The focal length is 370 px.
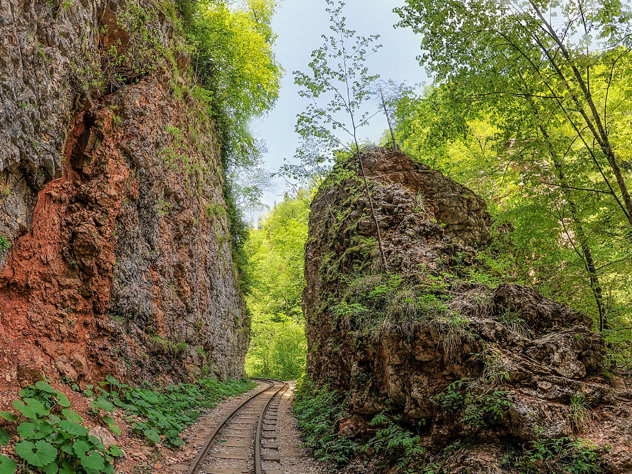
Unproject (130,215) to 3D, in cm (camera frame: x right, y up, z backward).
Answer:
(-495, 56, -954)

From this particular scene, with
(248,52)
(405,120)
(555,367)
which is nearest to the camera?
(555,367)

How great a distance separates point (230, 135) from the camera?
64.5 feet

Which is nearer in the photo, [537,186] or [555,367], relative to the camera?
[555,367]

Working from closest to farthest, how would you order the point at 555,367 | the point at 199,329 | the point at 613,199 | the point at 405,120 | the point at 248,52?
the point at 555,367, the point at 613,199, the point at 405,120, the point at 199,329, the point at 248,52

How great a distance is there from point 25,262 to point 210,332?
9.46 m

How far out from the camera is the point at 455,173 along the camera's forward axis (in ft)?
48.3

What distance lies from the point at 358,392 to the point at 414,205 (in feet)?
17.0

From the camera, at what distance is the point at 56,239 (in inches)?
288

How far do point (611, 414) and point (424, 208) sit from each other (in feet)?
21.4

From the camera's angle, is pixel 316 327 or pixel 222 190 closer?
pixel 316 327

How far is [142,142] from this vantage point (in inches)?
401

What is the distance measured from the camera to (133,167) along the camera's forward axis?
9.71m

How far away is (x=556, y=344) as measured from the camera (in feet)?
19.8

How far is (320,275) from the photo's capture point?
14.2 meters

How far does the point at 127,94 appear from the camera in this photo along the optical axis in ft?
32.2

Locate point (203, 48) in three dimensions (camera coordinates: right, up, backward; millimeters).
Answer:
(-5016, 8340, -15961)

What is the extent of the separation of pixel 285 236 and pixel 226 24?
14.3m

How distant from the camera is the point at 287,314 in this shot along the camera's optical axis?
105 ft

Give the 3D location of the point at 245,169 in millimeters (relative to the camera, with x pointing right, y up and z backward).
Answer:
(-4155, 3965, -21434)

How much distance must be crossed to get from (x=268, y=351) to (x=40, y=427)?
84.5ft

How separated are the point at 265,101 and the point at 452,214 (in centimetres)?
1294

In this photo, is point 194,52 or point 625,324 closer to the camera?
point 625,324
